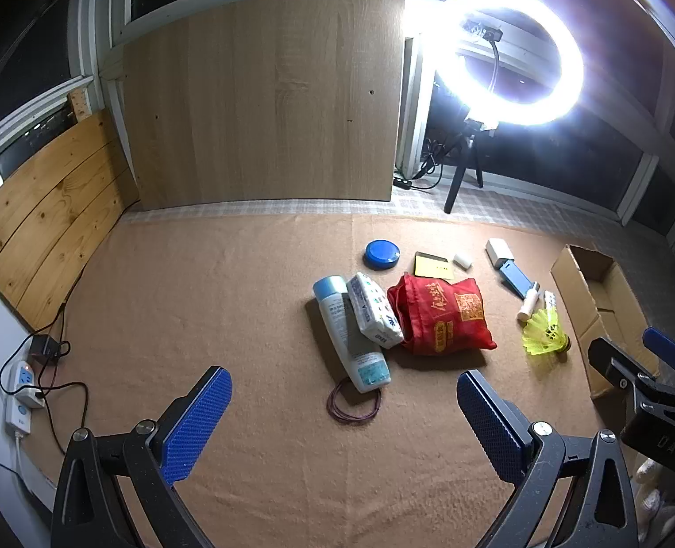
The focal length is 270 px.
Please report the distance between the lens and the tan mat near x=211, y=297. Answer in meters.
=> About 0.369 meters.
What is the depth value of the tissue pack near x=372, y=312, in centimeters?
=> Around 28.0 centimeters.
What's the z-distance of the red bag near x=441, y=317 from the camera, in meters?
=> The depth is 0.299 meters.
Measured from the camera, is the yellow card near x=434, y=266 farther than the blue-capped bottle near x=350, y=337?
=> Yes
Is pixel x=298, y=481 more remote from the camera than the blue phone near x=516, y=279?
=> No
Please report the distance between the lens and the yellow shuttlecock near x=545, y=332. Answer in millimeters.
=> Roughly 307 millimeters from the viewpoint.
